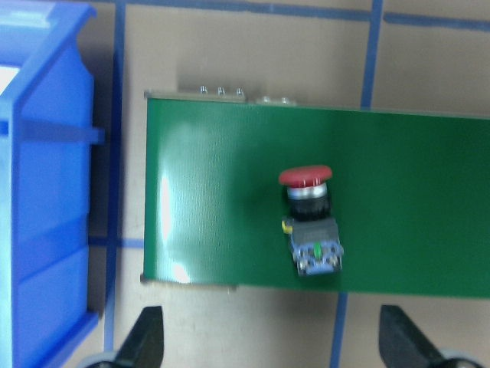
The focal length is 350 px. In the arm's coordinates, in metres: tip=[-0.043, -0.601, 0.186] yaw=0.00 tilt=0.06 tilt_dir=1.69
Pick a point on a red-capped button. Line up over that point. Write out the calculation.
Red-capped button: at (305, 176)
Where the gripper would land: (264, 247)
Offset right in the image ≈ 0.032 m
Offset up in the image ≈ 0.057 m
Image right, in the arm's axes = (cos(yaw), sin(yaw)) = (cos(0.00), sin(0.00)) = (1.000, 0.000)
Image up, in the arm's axes = (-sin(yaw), cos(yaw)) = (0.000, 1.000)
Move = offset right · image right + offset up · image up = 0.032 · (1.000, 0.000) + 0.057 · (0.000, 1.000) = (0.032, 0.057) m
Goal = tip + move = (-0.043, -0.601) + (0.032, 0.057) = (-0.011, -0.544) m
Distance to move = √(0.032² + 0.057²) = 0.065 m
Lined up before moving (within 0.02 m)? 0.065 ≥ 0.02, so no
